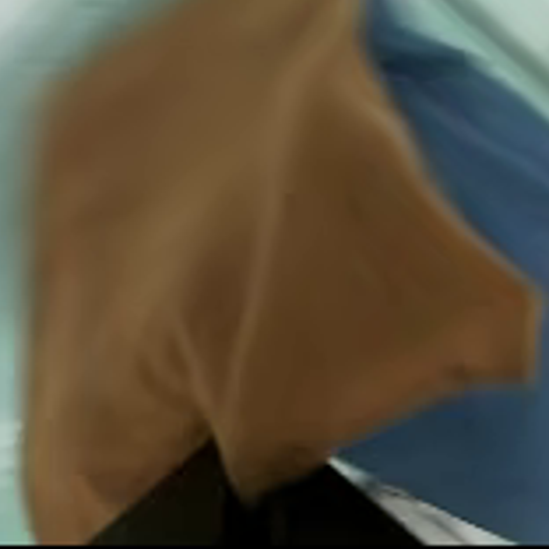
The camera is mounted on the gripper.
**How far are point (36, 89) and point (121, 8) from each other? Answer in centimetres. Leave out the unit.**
6.3

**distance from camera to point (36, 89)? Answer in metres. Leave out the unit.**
0.430

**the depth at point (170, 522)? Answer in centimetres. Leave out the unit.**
13.6

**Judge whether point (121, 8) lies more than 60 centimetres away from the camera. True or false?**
false

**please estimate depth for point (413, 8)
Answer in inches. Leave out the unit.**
15.9

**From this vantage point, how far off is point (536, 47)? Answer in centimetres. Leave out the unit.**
40.5

